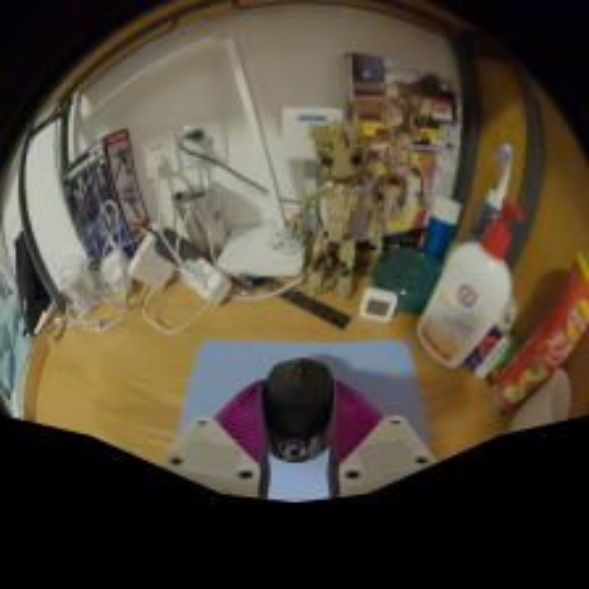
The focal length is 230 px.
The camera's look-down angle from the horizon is 45°.
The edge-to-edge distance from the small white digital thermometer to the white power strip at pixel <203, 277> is 17.7 centimetres.
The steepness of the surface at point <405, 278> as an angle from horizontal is 1°.
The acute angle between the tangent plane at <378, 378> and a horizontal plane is 0°.
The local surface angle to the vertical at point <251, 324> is 90°.
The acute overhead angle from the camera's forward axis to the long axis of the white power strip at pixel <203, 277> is 50°.
